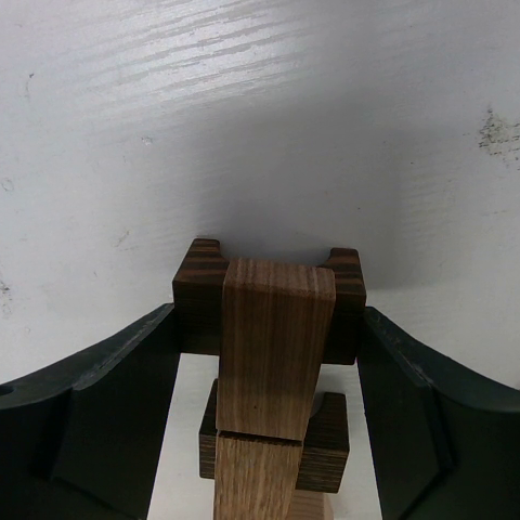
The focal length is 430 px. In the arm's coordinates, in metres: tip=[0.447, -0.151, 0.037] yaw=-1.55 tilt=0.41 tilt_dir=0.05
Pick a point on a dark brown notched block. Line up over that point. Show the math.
Dark brown notched block: pixel (198, 281)
Spot straight below the gripper: (269, 314)
Gap right in the image ≈ -0.021 m
Gap up in the image ≈ 0.019 m
Image right, in the arm's axes = (cos(yaw), sin(yaw)) = (cos(-1.55), sin(-1.55)) = (0.021, -1.000)
Image up, in the arm's axes = (-sin(yaw), cos(yaw)) = (1.000, 0.021)
Move = gap right × image right + gap up × image up = -0.021 × (0.021, -1.000) + 0.019 × (1.000, 0.021) = (0.019, 0.021) m
Goal = tip + move = (0.447, -0.151) + (0.019, 0.021) = (0.466, -0.130) m
Length of the move = √(0.019² + 0.021²) = 0.028 m
Lined up to begin with (within 0.02 m)? 0.028 ≥ 0.02, so no
